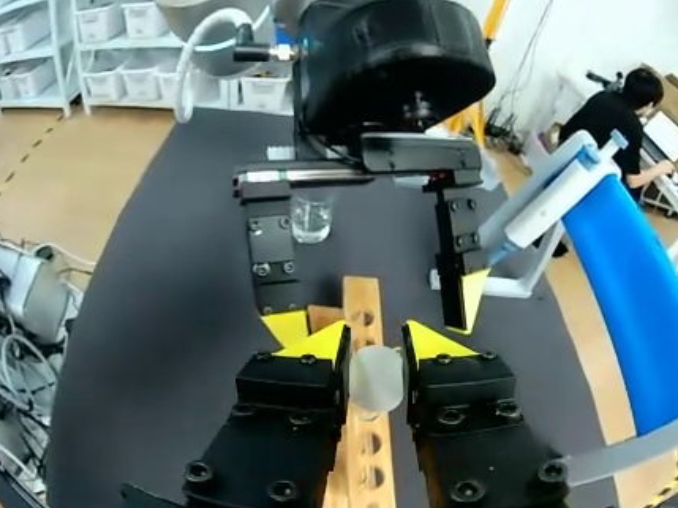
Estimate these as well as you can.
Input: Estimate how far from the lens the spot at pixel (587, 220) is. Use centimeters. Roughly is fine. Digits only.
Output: 23
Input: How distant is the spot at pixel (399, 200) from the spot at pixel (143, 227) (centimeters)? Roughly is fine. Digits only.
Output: 41
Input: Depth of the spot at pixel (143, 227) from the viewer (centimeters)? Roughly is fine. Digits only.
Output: 43
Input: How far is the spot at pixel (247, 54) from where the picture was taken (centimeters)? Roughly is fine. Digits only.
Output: 15
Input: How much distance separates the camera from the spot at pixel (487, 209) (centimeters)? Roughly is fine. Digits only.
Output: 57
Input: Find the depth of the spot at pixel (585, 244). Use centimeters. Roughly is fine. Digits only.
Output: 23
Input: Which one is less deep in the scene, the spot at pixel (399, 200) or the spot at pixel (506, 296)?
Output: spot at pixel (506, 296)
